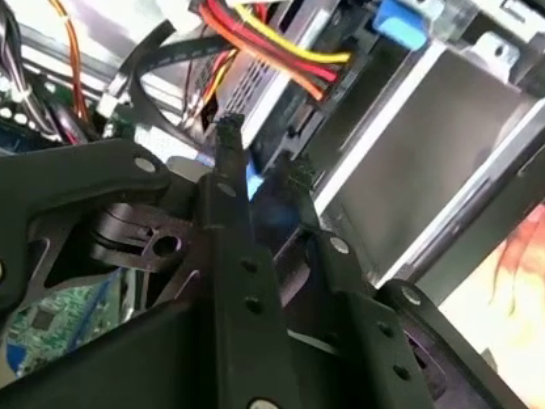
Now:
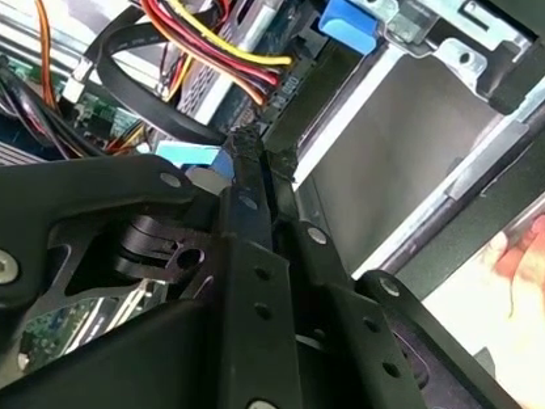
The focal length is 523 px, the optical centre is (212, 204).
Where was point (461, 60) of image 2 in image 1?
[496, 53]
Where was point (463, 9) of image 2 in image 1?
[503, 5]
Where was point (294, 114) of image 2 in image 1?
[345, 109]
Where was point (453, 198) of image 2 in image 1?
[492, 180]
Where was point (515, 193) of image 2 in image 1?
out of view
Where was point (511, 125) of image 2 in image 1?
[542, 109]
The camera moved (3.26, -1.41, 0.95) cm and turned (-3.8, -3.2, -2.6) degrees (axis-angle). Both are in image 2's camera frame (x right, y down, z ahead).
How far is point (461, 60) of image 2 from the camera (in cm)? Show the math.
In image 1: (496, 53)
Lens distortion: small
Corrected for the turn = (496, 53) rotated by (3.8, 3.2, 2.6) degrees = (550, 23)
Parallax in x = 550 - 461 = 89 px
Pixels from centre = 550 - 212 = 338 px
Depth = (focal length * move right - pixels from centre * move ahead) / parallax = (523 * 3.26 - 338 * 0.95) / 89 = (1704.98 - 321.1) / 89 = 1383.88 / 89 = 15.5 cm
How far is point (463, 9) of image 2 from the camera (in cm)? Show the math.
In image 1: (503, 5)
Lens distortion: small
Corrected for the turn = (503, 5) rotated by (3.8, 3.2, 2.6) degrees = (562, -28)
Parallax in x = 562 - 463 = 99 px
Pixels from centre = 562 - 212 = 350 px
Depth = (focal length * move right - pixels from centre * move ahead) / parallax = (523 * 3.26 - 350 * 0.95) / 99 = (1704.98 - 332.5) / 99 = 1372.48 / 99 = 13.9 cm
